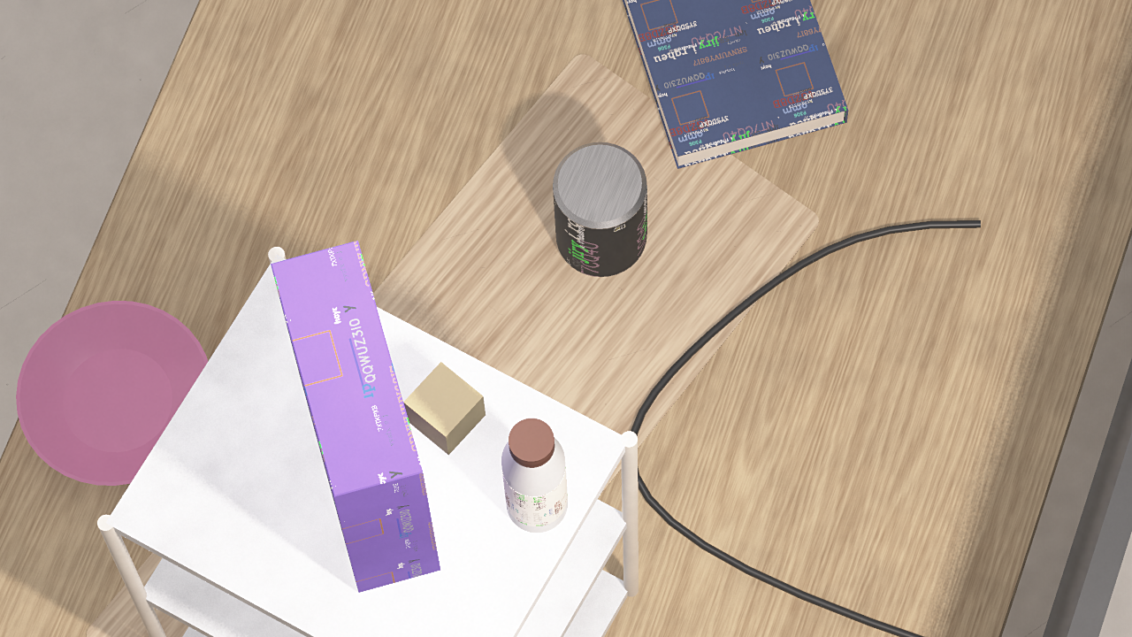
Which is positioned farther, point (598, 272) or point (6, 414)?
point (6, 414)

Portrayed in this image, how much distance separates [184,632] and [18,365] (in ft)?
3.27

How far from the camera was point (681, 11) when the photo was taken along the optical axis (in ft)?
9.70

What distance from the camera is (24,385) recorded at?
2.85 meters

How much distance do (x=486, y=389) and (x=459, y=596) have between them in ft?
0.49

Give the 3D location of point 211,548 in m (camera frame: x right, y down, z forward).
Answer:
(-0.242, 0.157, 2.449)

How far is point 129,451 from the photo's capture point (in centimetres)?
285.0

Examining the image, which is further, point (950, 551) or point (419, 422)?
point (950, 551)

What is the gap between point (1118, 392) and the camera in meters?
3.70

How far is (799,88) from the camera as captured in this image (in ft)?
9.61

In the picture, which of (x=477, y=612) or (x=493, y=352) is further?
(x=493, y=352)

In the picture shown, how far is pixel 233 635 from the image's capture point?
260.5 cm

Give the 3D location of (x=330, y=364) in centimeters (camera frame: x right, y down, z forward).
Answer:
(-14.9, 2.9, 227.2)

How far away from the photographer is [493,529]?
2.45 meters

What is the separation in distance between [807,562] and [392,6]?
59.1 cm

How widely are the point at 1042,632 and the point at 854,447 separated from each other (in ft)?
2.74

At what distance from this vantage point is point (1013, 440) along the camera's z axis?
2843 millimetres
